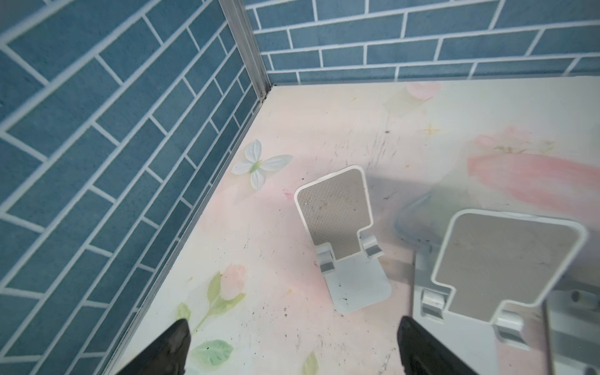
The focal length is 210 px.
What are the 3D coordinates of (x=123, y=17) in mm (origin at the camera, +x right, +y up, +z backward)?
(-219, 222, -272)

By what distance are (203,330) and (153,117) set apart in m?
0.301

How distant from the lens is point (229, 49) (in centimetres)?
44.7

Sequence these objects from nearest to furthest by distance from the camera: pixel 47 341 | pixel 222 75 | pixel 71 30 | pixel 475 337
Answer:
pixel 475 337, pixel 71 30, pixel 47 341, pixel 222 75

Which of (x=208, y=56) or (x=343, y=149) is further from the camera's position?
(x=208, y=56)

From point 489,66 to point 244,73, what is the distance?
47.6cm

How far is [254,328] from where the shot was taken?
0.255m

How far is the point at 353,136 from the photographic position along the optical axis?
362mm

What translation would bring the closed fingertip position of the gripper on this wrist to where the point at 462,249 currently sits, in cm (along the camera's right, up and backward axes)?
(12.3, 1.8, -5.7)

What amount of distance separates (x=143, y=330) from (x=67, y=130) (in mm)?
255

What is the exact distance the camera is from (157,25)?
12.18 inches

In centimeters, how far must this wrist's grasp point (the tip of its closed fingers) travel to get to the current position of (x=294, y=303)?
17.5

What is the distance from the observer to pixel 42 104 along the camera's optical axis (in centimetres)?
22.3

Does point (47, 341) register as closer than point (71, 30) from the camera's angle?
No

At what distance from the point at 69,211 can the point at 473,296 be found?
1.406ft

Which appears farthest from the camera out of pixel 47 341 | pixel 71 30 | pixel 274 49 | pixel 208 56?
pixel 274 49

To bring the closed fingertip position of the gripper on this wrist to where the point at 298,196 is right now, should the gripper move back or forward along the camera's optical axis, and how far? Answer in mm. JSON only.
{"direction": "forward", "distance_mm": 92}

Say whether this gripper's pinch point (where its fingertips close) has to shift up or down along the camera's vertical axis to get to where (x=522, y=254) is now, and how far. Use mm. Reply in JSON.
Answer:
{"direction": "up", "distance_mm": 18}

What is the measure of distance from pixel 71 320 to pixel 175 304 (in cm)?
12.8

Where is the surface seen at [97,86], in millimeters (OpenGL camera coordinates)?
(-242, 133, -259)

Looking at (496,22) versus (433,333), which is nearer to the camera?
(433,333)

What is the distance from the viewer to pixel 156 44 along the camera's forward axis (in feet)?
1.025

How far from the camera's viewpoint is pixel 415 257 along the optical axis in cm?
24.6

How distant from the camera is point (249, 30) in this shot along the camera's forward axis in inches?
17.83

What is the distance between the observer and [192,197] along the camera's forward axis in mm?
425

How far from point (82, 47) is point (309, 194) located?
1.009ft

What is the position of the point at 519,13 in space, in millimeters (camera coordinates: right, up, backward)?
(321, 248, -299)
